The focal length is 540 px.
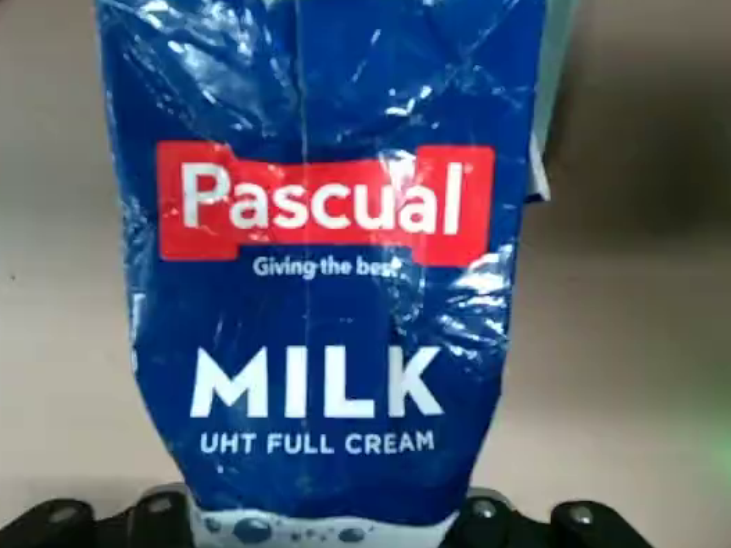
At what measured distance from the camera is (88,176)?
0.354 metres

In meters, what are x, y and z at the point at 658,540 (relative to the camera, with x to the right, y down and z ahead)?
(0.277, 0.253, 0.505)

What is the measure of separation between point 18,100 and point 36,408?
8.73 inches

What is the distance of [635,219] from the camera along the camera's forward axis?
1.335ft

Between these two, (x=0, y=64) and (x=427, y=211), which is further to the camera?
(x=0, y=64)

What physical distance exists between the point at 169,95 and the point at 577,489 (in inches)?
20.03

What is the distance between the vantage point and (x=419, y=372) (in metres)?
0.076

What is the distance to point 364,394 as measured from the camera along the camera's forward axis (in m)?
0.075

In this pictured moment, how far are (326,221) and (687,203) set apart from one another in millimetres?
421

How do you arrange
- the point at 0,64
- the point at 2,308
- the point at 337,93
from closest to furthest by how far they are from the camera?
the point at 337,93
the point at 0,64
the point at 2,308

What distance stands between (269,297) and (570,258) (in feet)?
1.242

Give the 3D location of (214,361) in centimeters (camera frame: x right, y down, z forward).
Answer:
(-2.1, 1.2, 7.3)

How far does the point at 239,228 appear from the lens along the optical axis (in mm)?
71

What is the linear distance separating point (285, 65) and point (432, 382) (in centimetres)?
4.7

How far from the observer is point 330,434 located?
2.98 inches

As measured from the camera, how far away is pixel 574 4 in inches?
13.87

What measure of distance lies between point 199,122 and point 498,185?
0.131 ft

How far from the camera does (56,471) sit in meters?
0.414

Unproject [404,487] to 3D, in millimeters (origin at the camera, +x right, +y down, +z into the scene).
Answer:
(6, 32, 80)

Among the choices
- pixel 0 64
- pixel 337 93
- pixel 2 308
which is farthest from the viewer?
pixel 2 308

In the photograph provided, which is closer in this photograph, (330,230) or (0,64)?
(330,230)

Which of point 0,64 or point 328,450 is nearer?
point 328,450

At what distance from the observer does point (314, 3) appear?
67mm
